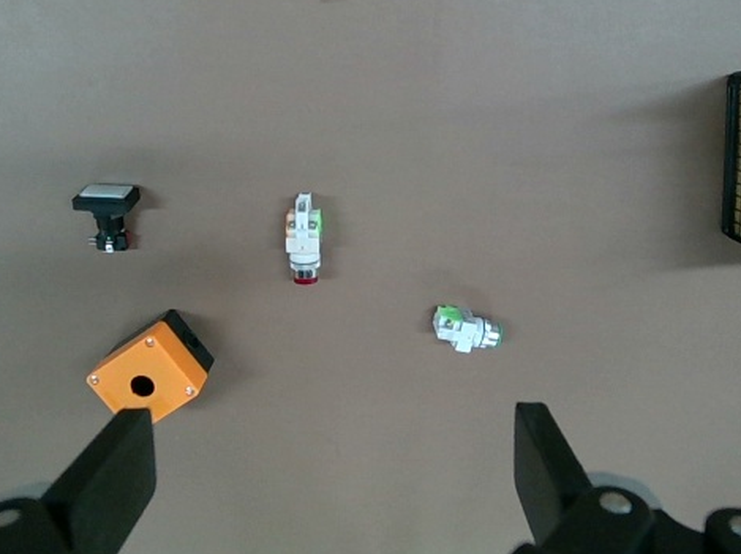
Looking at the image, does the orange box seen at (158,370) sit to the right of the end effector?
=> No
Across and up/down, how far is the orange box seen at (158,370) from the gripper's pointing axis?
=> Left by 7.3 inches; down by 5.2 inches
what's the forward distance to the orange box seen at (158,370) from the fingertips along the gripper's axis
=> ~14.5 inches
